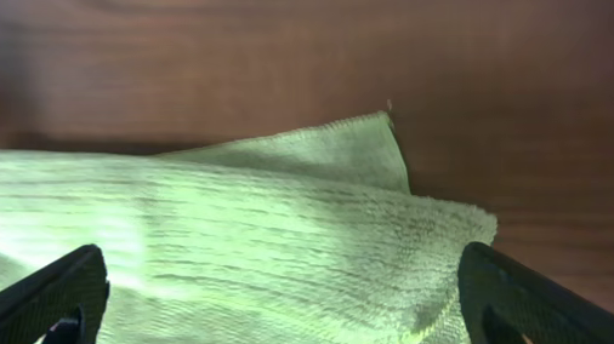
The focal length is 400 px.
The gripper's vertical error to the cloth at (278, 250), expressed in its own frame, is 5 cm down.
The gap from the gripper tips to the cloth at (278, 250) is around 9 cm.
